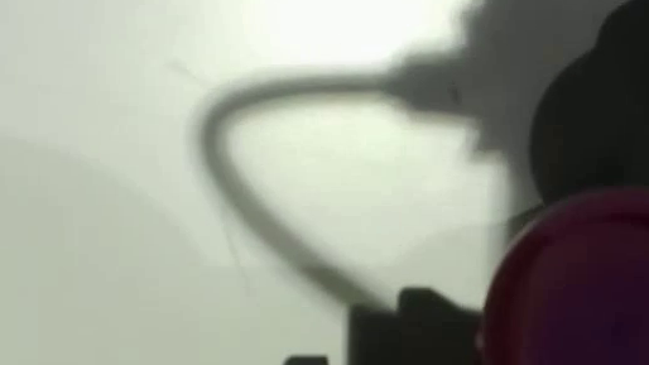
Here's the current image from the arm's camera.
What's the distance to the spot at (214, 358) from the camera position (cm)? About 23 cm
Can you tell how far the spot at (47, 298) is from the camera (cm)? About 24 cm
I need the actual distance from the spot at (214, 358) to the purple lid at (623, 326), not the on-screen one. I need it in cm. About 11 cm
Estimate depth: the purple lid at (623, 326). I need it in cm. About 15 cm
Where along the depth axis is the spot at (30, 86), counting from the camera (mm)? About 230 mm
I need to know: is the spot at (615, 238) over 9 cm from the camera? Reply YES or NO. YES
